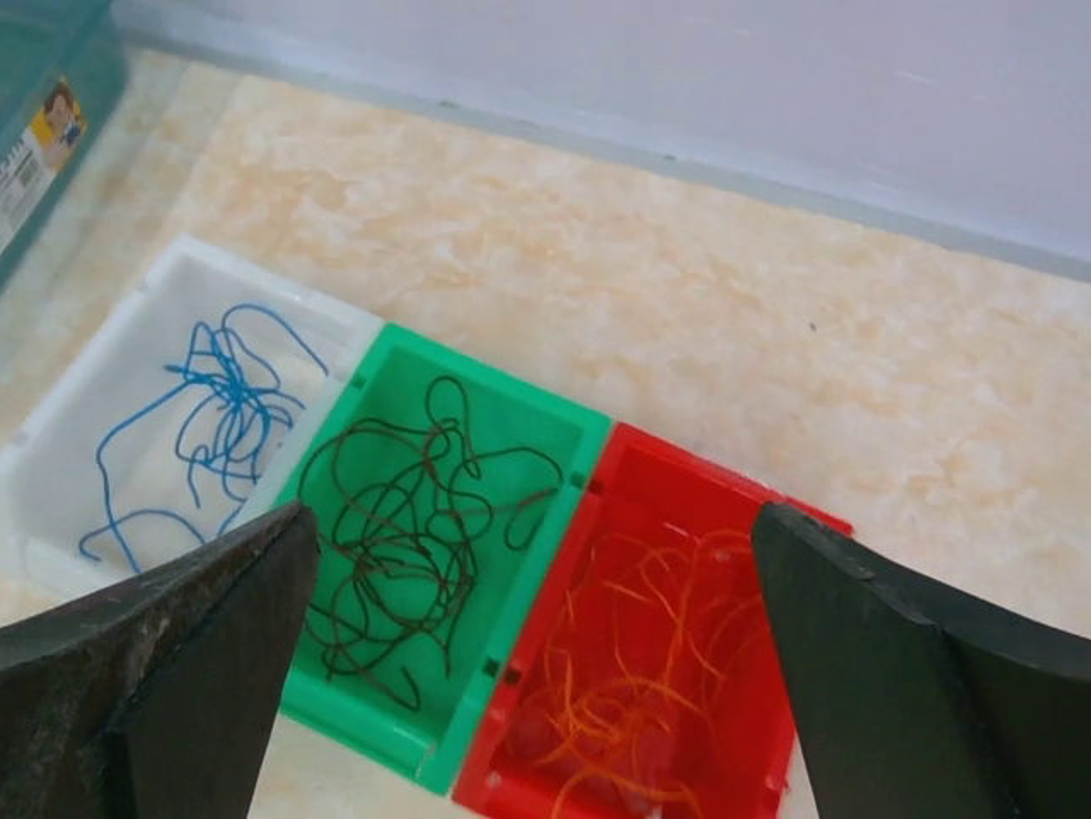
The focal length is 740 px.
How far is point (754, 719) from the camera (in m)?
0.311
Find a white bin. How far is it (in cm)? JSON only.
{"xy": [183, 453], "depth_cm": 40.4}
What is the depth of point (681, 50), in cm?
44.9
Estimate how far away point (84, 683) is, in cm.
7.4
